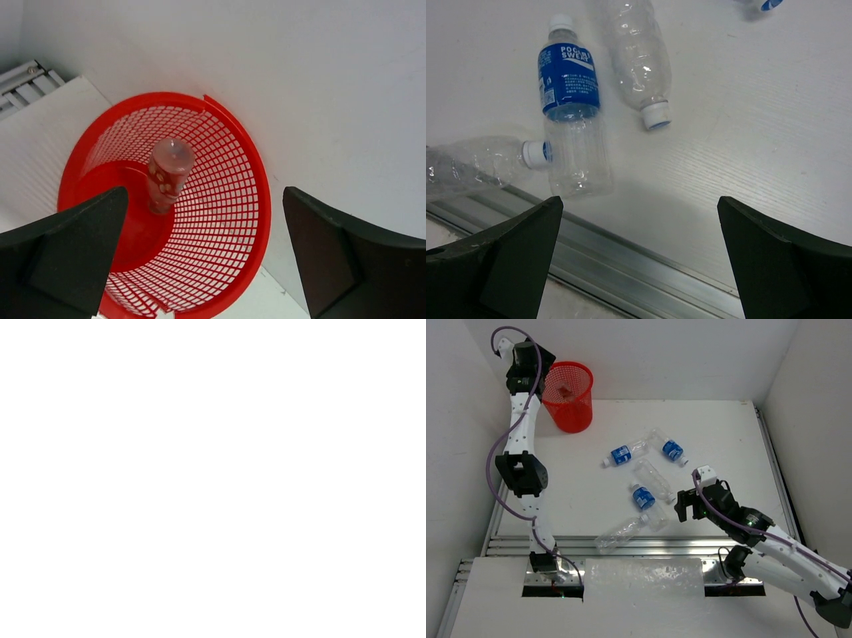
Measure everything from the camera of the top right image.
Out of pixel x=517, y=119 and the blue-labelled bottle at x=569, y=113, which one is the farther away? pixel x=517, y=119
What's the camera depth reading for pixel x=755, y=43? Measure in cm. Number only. 31
Looking at this photo, what's the depth of pixel x=454, y=249? Measure in cm. Number only. 8
How far do you reckon pixel x=517, y=119 is from the blue-labelled bottle at x=569, y=113? Measure in cm. Number only. 10
What's the z-distance of pixel x=677, y=150 from the camera? Measure in cm. Number only. 31
Work out how far pixel x=826, y=181 is from the camera's viewpoint. Measure in cm. Number only. 28
How far from the camera would you say pixel x=671, y=29 is? Measure in cm. Number only. 32
